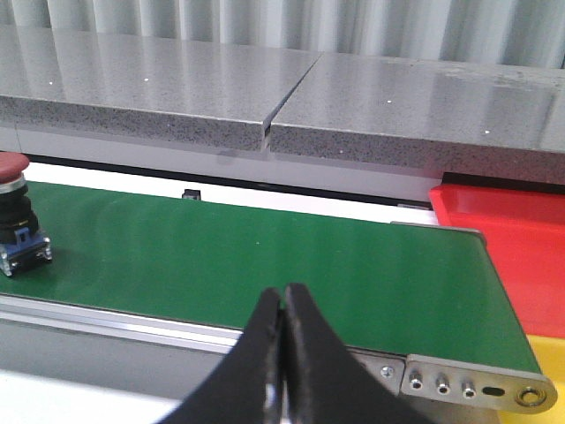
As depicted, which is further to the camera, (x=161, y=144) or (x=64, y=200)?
(x=161, y=144)

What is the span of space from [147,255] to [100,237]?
4.8 centimetres

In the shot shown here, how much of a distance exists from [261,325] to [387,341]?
18.6 centimetres

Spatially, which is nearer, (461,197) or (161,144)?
(461,197)

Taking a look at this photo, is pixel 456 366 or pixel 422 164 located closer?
pixel 456 366

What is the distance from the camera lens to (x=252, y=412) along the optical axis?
0.06 m

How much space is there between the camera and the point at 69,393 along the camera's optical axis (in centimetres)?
29.9

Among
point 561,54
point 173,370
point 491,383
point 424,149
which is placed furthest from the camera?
point 561,54

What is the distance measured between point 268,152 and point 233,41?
25.48 inches

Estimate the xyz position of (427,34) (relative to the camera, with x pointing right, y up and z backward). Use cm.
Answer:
(33.7, 38.1, -99.7)

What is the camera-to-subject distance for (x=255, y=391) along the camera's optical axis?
6.9cm

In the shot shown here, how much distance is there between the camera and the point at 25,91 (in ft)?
1.97

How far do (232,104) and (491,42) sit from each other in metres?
0.71

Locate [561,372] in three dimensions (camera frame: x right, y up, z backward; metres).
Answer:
(0.204, -0.124, -0.317)

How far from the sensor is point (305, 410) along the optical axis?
66 mm

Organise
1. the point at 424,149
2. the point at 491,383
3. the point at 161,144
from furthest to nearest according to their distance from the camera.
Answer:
the point at 161,144
the point at 424,149
the point at 491,383

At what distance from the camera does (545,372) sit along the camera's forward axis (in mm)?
318

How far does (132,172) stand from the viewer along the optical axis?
0.61 m

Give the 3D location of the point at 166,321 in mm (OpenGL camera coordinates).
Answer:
(-69, -72, -265)

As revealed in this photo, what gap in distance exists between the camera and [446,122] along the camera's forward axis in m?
0.56

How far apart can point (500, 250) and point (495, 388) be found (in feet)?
0.88

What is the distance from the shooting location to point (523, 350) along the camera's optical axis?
0.26m

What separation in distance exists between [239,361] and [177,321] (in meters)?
0.20
